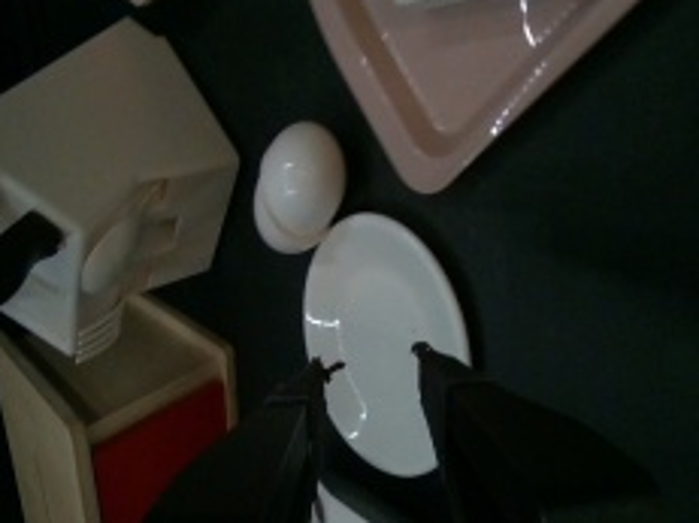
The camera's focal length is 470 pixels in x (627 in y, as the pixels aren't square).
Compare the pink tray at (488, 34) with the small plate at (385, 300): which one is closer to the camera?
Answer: pink tray
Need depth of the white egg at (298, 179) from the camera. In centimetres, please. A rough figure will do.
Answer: 21
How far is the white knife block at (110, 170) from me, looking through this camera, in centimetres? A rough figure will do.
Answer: 23
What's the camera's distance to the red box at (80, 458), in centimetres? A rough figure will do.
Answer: 26
